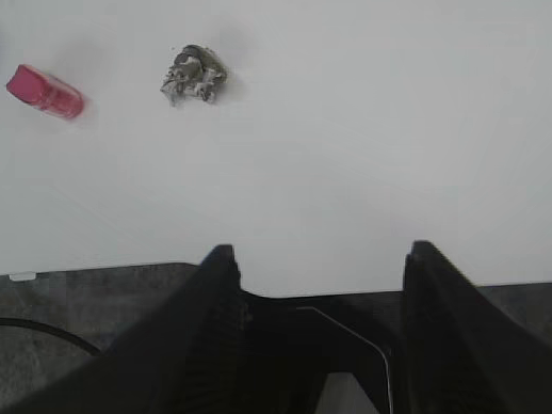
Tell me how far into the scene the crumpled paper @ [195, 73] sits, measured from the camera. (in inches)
12.2
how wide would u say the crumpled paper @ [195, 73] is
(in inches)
1.4
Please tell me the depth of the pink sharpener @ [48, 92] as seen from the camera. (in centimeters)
31.4
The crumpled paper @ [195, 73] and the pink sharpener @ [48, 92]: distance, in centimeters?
8.9
